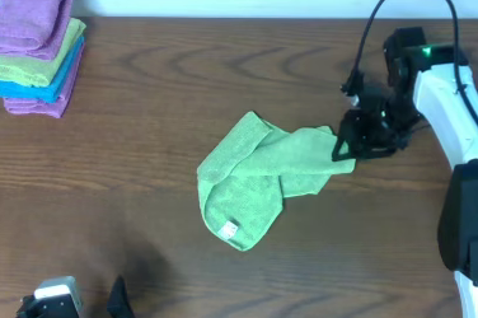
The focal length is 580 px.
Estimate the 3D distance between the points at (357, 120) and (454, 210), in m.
0.302
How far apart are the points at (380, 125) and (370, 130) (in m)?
0.021
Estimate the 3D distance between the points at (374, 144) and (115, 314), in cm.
44.6
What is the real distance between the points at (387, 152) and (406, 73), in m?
0.179
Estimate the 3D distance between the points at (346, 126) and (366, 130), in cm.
3.8
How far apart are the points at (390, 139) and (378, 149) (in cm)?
2.5
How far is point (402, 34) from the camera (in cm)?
81.6
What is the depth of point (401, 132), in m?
0.856
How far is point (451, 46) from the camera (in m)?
0.740
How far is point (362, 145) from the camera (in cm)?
85.9
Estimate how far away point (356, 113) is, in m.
0.878
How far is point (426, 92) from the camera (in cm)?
71.0
